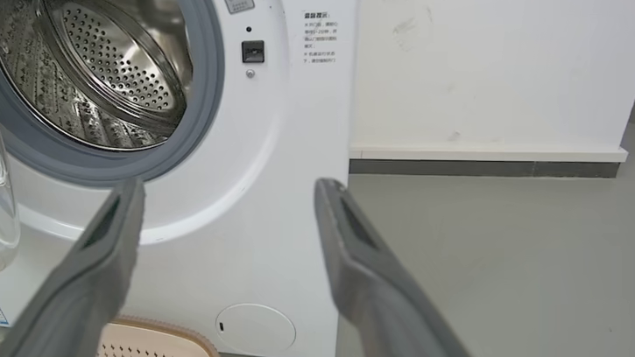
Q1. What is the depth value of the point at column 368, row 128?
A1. It's roughly 43.7 inches from the lens.

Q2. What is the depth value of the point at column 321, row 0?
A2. It's roughly 15.3 inches from the lens.

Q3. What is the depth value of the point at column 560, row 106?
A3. It's roughly 43.1 inches from the lens.

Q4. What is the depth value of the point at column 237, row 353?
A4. It's roughly 25.8 inches from the lens.

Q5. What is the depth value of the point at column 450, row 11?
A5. It's roughly 38.5 inches from the lens.

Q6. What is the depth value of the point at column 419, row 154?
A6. It's roughly 44.6 inches from the lens.

